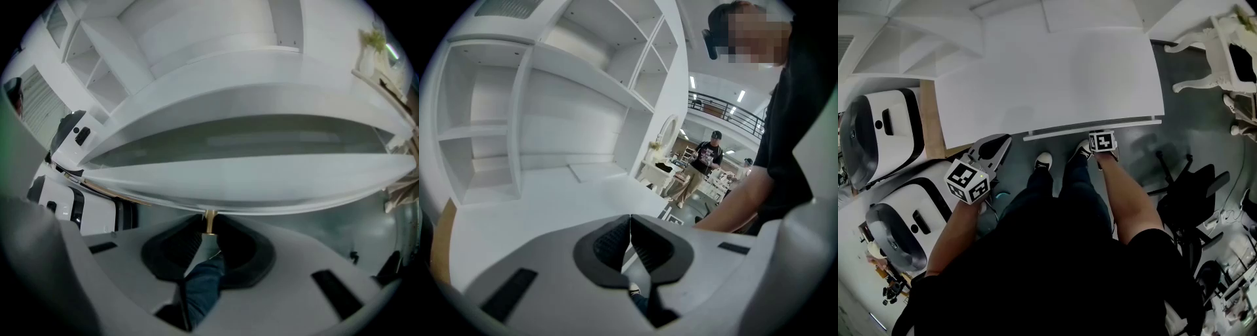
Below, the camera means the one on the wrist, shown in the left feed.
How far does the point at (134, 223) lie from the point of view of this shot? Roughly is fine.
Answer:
88 cm
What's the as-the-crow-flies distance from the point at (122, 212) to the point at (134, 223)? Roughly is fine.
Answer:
20 cm
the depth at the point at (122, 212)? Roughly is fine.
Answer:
78 cm
